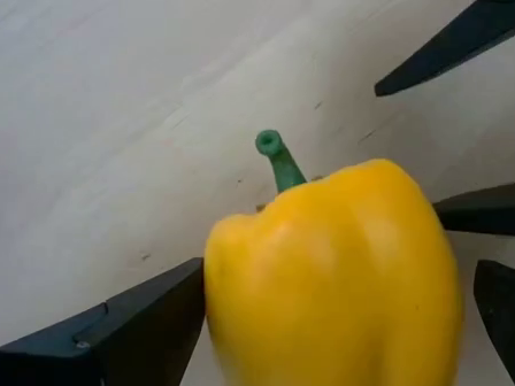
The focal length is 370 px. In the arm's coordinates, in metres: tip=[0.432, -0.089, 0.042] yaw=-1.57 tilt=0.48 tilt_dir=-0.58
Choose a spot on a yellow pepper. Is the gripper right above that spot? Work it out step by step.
Yellow pepper: pixel (327, 286)
Spot straight below the gripper: (330, 275)
Offset right in the image ~ -0.010 m
Offset up in the image ~ 0.001 m
Image right, in the arm's axes = (cos(yaw), sin(yaw)) = (cos(-1.57), sin(-1.57)) = (0.001, -1.000)
Image up, in the arm's axes = (-sin(yaw), cos(yaw)) = (1.000, 0.001)
Move = offset right * image right + offset up * image up = -0.010 * (0.001, -1.000) + 0.001 * (1.000, 0.001) = (0.001, 0.010) m
Goal = tip + move = (0.432, -0.089) + (0.001, 0.010) = (0.433, -0.079) m
Length of the move = sqrt(0.001**2 + 0.010**2) = 0.010 m
Lined up (within 0.02 m)? 0.010 < 0.02, so yes
